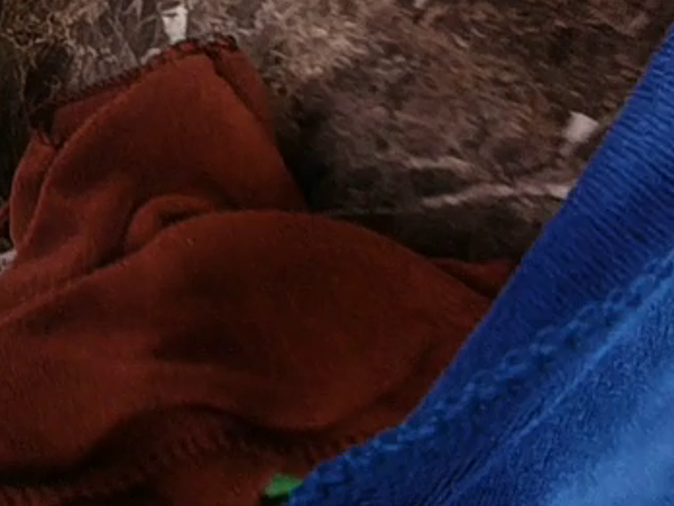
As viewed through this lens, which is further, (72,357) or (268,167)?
(268,167)

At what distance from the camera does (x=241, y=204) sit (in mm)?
182

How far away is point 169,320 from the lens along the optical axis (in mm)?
165

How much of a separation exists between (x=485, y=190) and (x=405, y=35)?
1.81 inches

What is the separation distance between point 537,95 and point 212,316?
10.0 centimetres

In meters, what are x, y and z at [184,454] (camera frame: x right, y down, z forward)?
(-0.038, 0.052, 0.161)

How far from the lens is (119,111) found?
0.554ft

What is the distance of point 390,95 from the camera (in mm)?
175

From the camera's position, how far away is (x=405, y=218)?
7.15 inches

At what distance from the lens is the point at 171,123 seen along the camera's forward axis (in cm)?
17.1

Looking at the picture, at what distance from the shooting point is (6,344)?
151mm

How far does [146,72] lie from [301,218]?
0.056m

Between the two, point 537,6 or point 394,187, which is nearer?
point 537,6

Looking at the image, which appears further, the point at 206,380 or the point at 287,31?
the point at 287,31

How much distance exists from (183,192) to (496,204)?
0.087 m

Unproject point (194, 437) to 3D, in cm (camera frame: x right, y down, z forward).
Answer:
(-3.5, 4.6, 16.0)

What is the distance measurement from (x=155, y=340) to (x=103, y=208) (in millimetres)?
47

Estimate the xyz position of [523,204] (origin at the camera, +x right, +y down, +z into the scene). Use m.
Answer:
(0.049, -0.012, 0.168)

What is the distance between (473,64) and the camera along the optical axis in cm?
16.4

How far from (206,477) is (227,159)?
8.5 centimetres

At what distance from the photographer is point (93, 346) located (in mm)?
157
